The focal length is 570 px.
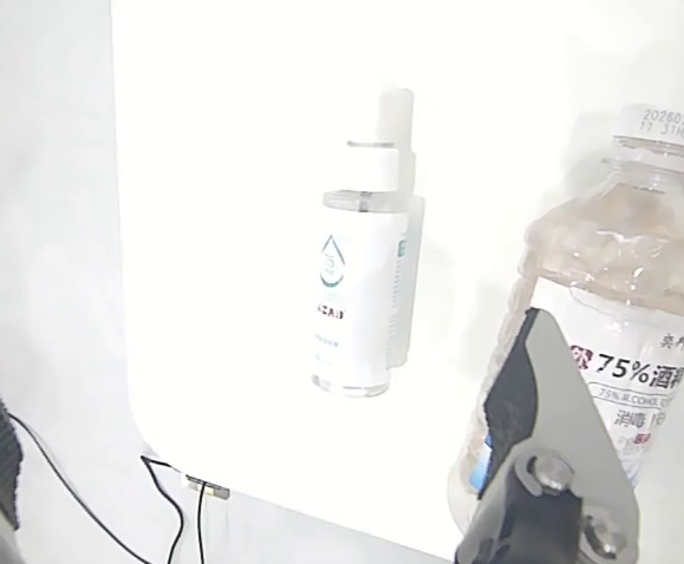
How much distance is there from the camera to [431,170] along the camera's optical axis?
0.894 feet

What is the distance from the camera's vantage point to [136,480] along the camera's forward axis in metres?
1.21

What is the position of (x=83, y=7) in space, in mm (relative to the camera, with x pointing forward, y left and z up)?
(1008, 490, 530)

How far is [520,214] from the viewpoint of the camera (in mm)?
265

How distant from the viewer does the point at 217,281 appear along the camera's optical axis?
32.1cm

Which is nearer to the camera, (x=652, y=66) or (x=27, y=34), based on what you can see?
(x=652, y=66)

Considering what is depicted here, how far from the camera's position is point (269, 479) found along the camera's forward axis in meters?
0.34

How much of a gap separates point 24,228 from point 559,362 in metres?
1.29

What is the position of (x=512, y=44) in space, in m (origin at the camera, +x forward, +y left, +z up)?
(0.251, -0.071, 0.100)

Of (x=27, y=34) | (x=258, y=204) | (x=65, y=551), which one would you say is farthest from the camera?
(x=65, y=551)

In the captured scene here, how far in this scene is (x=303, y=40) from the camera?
275 millimetres

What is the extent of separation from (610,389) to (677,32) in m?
0.14

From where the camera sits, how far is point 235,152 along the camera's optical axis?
29.9cm

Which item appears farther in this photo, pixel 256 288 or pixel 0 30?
pixel 0 30

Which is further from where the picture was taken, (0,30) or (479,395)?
(0,30)

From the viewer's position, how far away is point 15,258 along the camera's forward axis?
1.19 meters

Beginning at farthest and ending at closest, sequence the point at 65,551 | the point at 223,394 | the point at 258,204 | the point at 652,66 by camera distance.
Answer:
the point at 65,551
the point at 223,394
the point at 258,204
the point at 652,66

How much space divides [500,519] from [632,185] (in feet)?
0.53

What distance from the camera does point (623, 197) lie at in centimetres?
21.4

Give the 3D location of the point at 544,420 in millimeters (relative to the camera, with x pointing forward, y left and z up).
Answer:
(105, -35, -24)

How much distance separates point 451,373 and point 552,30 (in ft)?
0.52

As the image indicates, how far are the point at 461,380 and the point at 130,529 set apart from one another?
1.23 meters

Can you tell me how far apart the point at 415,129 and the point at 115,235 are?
954 mm
